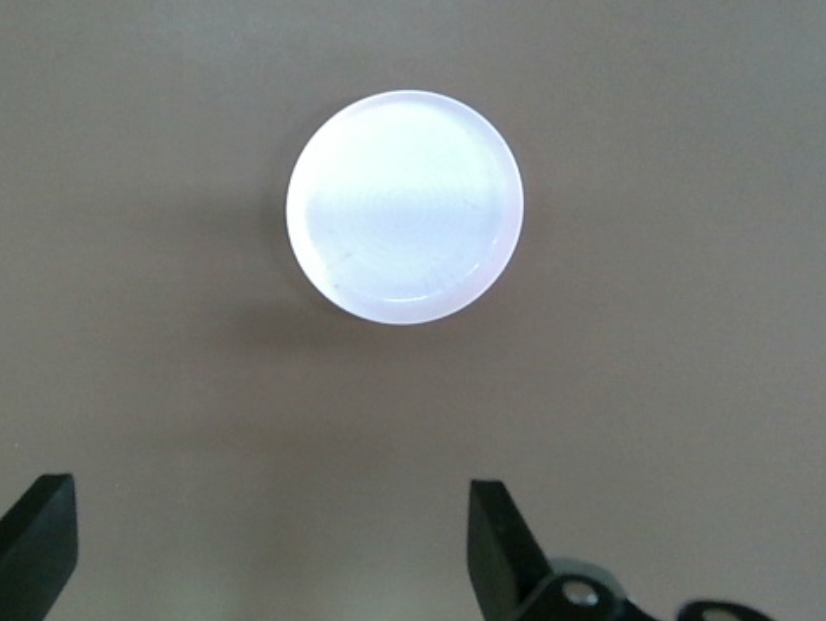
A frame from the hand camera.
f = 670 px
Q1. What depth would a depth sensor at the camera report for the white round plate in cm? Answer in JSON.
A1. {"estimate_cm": 53.3}

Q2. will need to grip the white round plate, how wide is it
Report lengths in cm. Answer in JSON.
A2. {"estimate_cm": 18.4}

